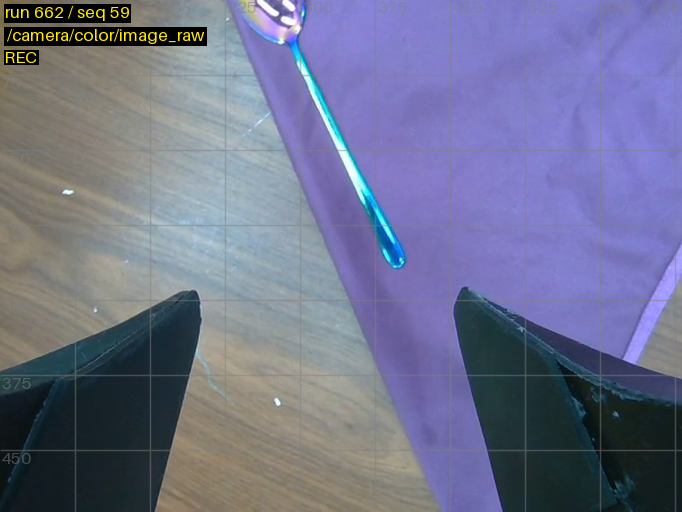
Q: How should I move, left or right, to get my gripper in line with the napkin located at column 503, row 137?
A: right
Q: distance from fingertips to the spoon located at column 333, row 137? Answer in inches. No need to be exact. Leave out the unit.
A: 6
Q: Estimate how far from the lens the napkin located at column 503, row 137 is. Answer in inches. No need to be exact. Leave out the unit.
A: 10
